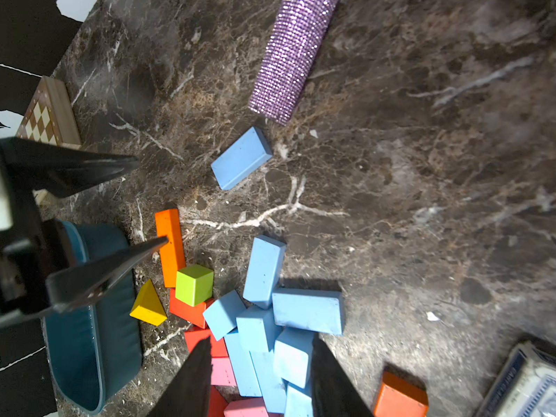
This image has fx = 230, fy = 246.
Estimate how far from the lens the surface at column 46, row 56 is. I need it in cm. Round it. approximately 41 centimeters
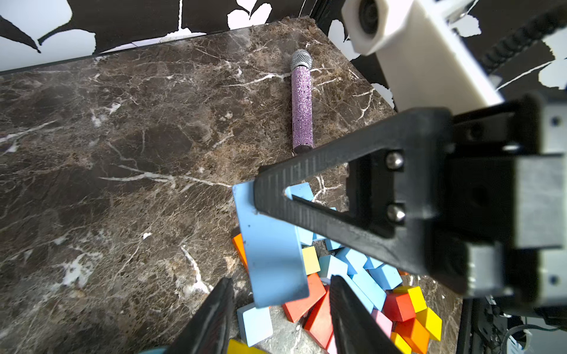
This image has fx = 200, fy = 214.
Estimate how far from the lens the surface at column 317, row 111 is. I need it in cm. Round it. approximately 45 centimeters
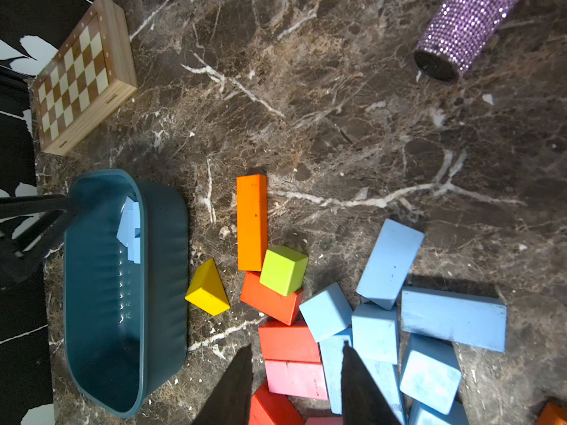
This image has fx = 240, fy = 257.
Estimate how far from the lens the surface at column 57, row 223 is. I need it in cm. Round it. approximately 25 centimeters
